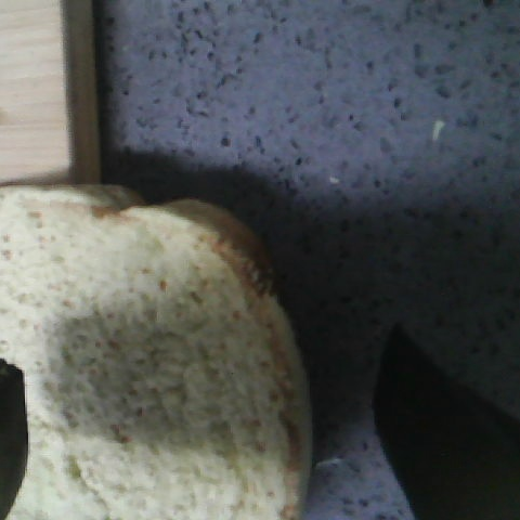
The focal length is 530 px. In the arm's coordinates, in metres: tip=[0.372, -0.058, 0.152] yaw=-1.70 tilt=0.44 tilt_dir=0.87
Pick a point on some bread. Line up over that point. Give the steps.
Bread: pixel (138, 314)
Where the gripper would land: (212, 380)
Error right in the picture ~ -0.018 m
Error up in the picture ~ 0.015 m
Picture right, in the arm's axes = (cos(yaw), sin(yaw)) = (cos(-1.70), sin(-1.70)) = (-0.129, -0.992)
Picture up, in the arm's axes = (-sin(yaw), cos(yaw)) = (0.992, -0.129)
Move = error right * picture right + error up * picture up = -0.018 * (-0.129, -0.992) + 0.015 * (0.992, -0.129) = (0.017, 0.016) m
Target = tip + move = (0.372, -0.058) + (0.017, 0.016) = (0.389, -0.042) m
Distance to move = sqrt(0.017**2 + 0.016**2) = 0.023 m
Lined up to begin with (within 0.02 m)? 0.023 >= 0.02, so no
